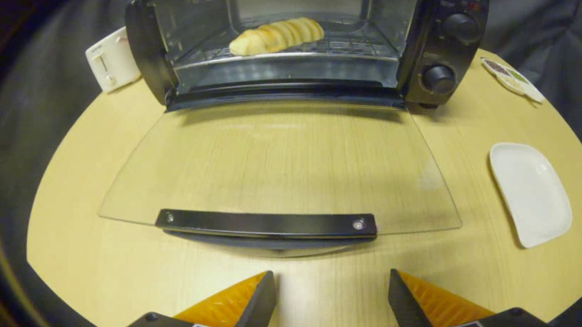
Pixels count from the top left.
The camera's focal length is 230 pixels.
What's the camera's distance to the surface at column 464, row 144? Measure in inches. In camera coordinates, the surface at column 464, row 144 has a depth of 8.8 inches.
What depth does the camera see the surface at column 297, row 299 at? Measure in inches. Along the camera's viewing axis, the surface at column 297, row 299 is 5.6 inches out.
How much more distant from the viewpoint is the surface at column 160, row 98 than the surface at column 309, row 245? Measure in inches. Relative to the surface at column 309, row 245, the surface at column 160, row 98 is further back by 4.1 inches.
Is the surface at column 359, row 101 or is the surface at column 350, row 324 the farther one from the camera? In terms of distance to the camera, between the surface at column 359, row 101 and the surface at column 350, row 324 the larger belongs to the surface at column 359, row 101.
